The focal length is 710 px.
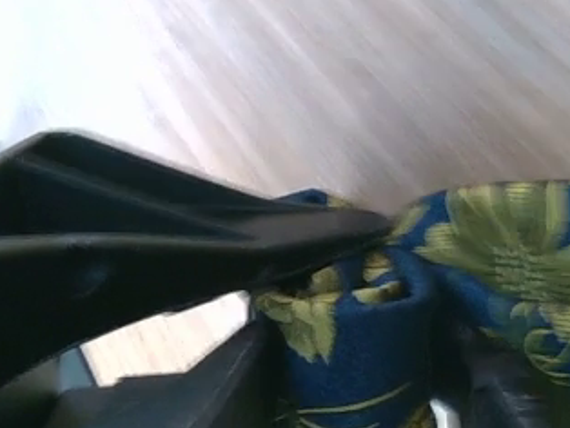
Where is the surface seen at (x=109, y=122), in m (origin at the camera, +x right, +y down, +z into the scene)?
(-0.076, -0.040, 0.327)

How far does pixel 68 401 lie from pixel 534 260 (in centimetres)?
11.4

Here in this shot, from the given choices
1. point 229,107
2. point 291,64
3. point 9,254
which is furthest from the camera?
point 229,107

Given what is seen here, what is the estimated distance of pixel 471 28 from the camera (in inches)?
5.47

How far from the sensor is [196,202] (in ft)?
0.491

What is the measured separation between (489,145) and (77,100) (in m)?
0.267

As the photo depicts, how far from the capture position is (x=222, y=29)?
0.225 meters

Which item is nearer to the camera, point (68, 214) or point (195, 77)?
point (68, 214)

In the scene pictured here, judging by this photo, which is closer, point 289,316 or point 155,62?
point 289,316

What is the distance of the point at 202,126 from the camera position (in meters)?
0.249

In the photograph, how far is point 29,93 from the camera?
0.433 meters

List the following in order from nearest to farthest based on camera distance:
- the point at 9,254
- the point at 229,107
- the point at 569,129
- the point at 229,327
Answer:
1. the point at 9,254
2. the point at 569,129
3. the point at 229,107
4. the point at 229,327

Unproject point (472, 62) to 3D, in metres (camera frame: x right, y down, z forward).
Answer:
(0.038, -0.030, 0.140)

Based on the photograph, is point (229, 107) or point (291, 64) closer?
point (291, 64)

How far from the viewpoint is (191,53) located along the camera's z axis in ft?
0.808

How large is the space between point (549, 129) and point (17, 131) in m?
0.418

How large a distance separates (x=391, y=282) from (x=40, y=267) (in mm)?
61

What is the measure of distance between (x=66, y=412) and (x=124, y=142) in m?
0.169

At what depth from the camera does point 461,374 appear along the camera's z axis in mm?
125

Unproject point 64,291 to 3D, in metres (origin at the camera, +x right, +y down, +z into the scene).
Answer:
(-0.032, 0.012, 0.109)

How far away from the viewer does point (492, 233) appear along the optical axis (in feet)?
0.417

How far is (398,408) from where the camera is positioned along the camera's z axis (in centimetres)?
12.3

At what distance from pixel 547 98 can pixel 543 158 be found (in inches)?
0.43
